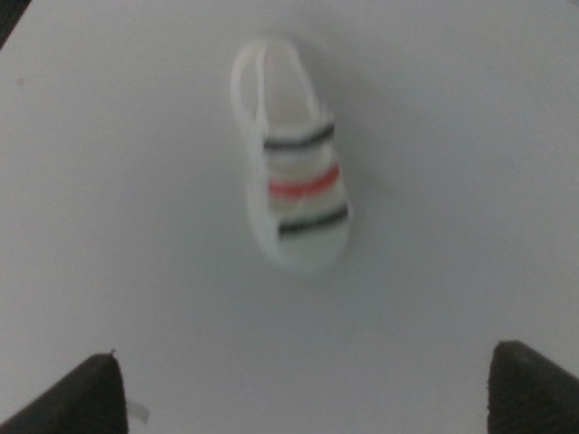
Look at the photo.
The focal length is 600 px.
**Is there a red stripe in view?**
Yes, there is a red stripe between two dark ones.

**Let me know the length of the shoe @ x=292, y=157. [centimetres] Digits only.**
13.8

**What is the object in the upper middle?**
A small shoe

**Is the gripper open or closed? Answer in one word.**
Open

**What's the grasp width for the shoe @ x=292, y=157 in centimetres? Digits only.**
5.2

